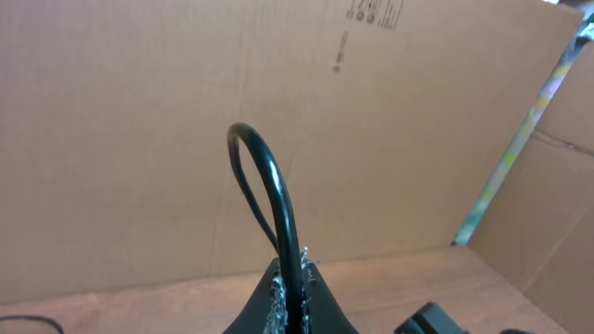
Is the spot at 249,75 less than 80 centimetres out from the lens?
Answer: yep
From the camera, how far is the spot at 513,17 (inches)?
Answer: The spot at 513,17 sits about 27.5 inches away.
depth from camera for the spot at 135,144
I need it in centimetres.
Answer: Approximately 52.7 centimetres.
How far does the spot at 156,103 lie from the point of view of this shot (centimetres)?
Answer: That's 51.0 centimetres.
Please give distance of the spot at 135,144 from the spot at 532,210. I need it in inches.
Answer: It comes to 42.4 inches.
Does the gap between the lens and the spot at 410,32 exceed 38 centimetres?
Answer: yep
